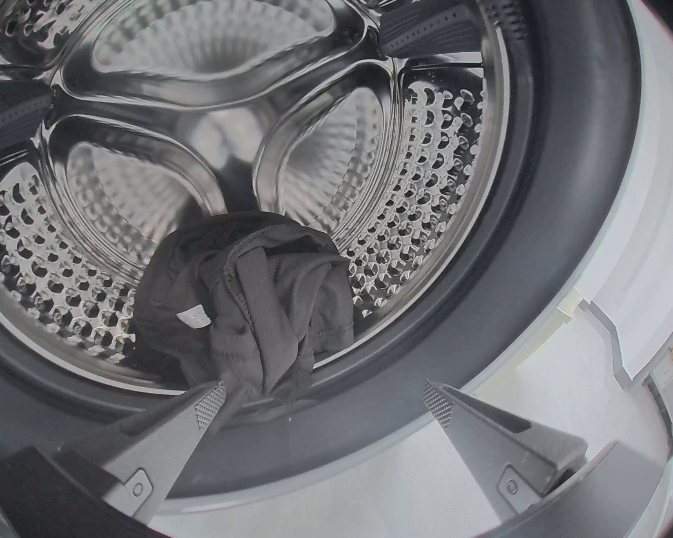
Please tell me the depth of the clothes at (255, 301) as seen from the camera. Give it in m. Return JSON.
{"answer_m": 0.113}
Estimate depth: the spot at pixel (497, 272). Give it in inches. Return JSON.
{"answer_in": 4.3}
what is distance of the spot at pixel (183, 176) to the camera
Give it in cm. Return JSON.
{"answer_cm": 19.7}
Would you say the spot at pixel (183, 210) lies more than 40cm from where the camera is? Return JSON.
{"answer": false}
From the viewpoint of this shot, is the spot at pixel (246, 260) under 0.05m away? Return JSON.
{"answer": false}
